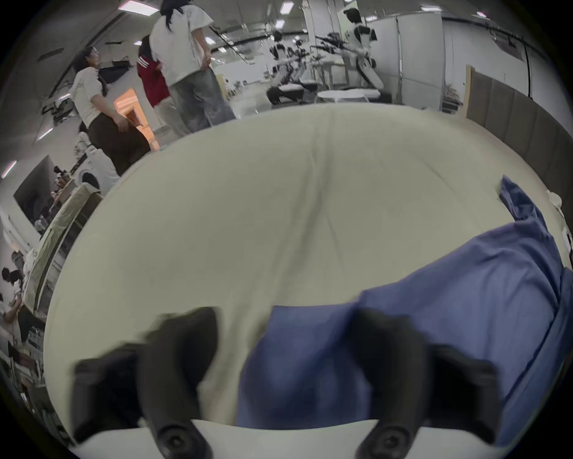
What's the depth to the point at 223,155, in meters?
0.354 meters
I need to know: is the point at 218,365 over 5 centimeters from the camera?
yep
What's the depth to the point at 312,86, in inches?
127.9 inches
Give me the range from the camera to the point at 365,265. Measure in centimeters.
14.1 centimeters
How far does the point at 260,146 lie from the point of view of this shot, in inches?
13.7 inches
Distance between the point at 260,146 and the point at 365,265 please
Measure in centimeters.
32.1 centimeters
